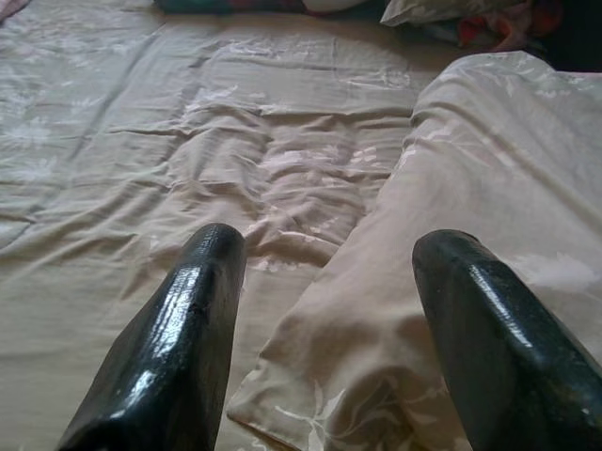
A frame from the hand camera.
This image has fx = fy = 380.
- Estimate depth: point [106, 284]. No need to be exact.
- 429 mm
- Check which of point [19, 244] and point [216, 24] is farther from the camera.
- Point [216, 24]
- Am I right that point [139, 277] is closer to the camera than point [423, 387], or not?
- No
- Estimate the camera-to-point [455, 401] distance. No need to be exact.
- 85 mm
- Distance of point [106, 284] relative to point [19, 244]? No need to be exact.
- 135 mm
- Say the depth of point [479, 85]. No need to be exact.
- 551 mm
